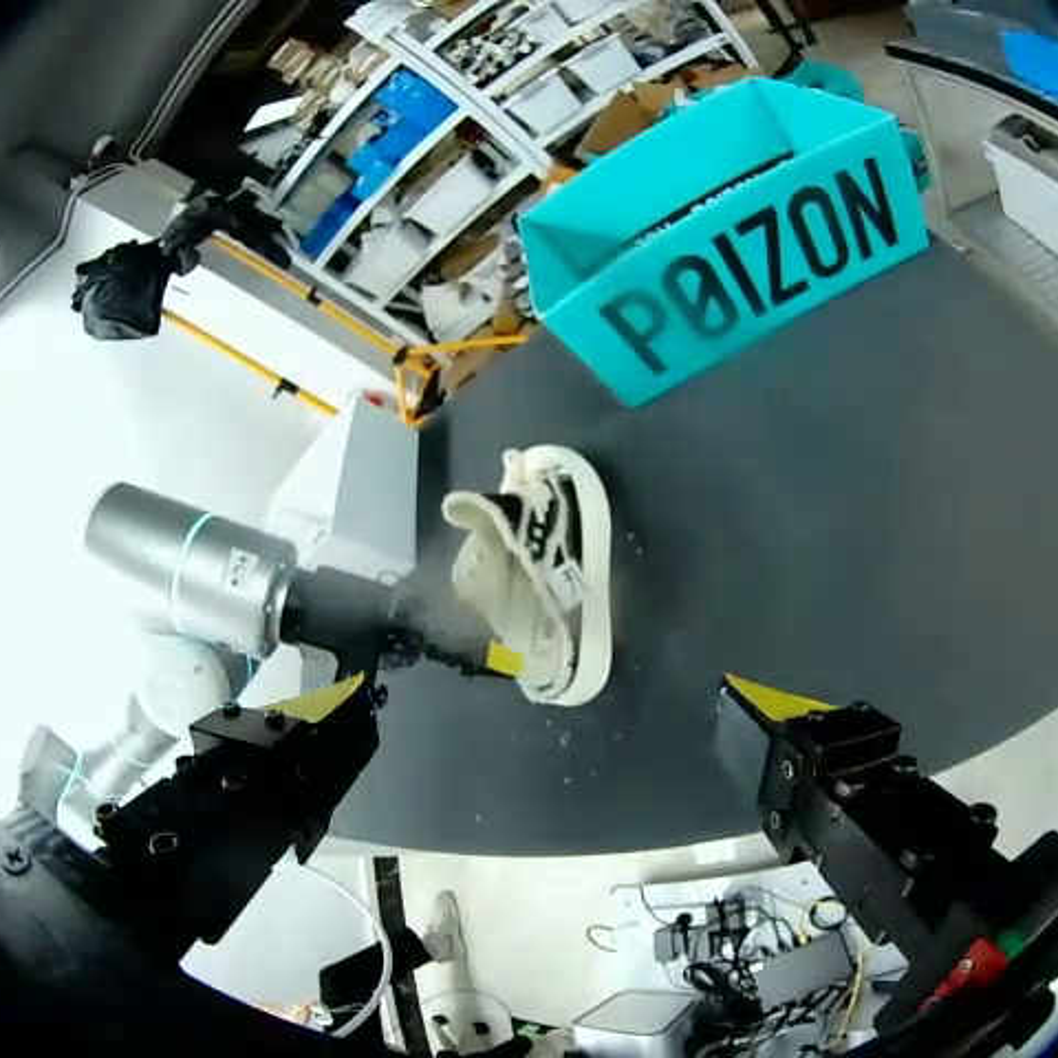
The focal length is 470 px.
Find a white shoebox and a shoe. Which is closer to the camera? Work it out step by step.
White shoebox: pixel (342, 505), depth ≈ 58.7 cm
Shoe: pixel (534, 560), depth ≈ 37.1 cm
Comparison: 37.1 < 58.7
Closer: shoe
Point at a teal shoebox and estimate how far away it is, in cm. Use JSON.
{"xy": [763, 199], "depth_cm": 28.2}
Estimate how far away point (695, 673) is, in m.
0.334
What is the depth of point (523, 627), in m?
0.397
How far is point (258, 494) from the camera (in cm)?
173.6
